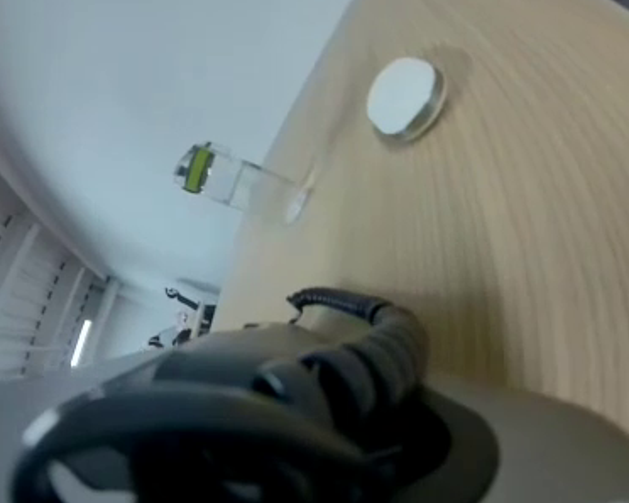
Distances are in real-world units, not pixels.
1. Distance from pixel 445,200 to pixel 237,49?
Approx. 73 cm
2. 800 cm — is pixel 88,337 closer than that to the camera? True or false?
True
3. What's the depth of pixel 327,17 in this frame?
Approx. 48 cm
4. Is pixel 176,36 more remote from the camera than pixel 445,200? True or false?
True
